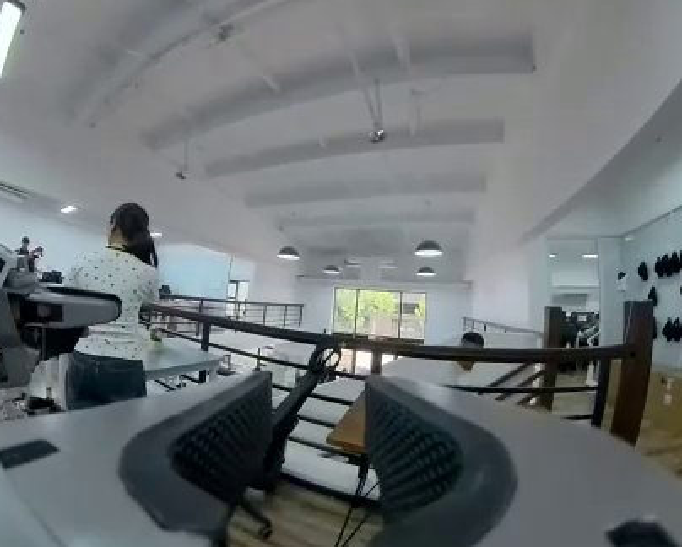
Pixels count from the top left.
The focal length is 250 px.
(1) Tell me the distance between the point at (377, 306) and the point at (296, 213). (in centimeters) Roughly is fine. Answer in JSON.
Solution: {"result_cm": 325}
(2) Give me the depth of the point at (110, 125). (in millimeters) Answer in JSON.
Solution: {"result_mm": 2648}
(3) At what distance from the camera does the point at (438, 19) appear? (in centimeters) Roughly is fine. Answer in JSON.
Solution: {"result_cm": 154}
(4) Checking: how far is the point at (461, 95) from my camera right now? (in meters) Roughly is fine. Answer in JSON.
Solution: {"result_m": 2.49}
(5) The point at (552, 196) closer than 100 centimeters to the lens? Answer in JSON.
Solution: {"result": false}
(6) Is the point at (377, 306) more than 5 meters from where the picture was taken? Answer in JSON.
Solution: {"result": true}
